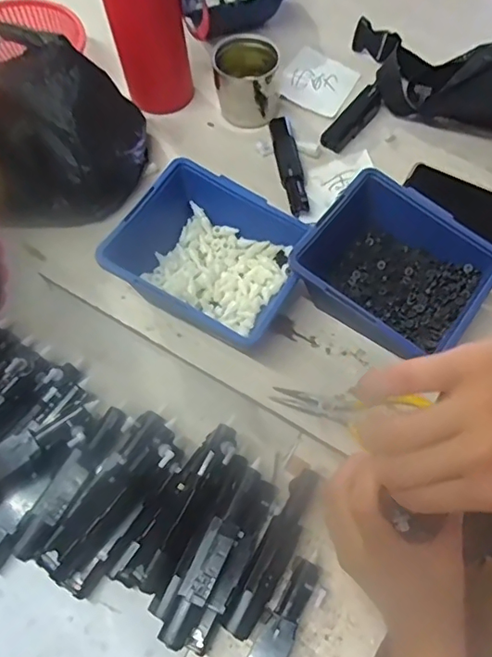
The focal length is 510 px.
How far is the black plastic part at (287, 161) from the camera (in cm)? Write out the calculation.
Edge pixels: (276, 117), (302, 215)
Physical size ≈ 9.9 cm
Size in pixels = √((302 − 276)² + (215 − 117)²) = 101 px
Distance = focal length × physical size / size in pixels = 510 × 9.9 / 101 = 50.0 cm
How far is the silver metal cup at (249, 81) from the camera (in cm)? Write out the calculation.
Edge pixels: (245, 34), (245, 129)
Physical size ≈ 9.6 cm
Size in pixels = 129 − 34 = 95 px
Distance = focal length × physical size / size in pixels = 510 × 9.6 / 95 = 51.5 cm
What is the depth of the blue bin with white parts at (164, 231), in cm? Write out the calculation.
Edge pixels: (133, 208), (285, 303)
Physical size ≈ 14.7 cm
Size in pixels = √((285 − 133)² + (303 − 208)²) = 179 px
Distance = focal length × physical size / size in pixels = 510 × 14.7 / 179 = 41.9 cm
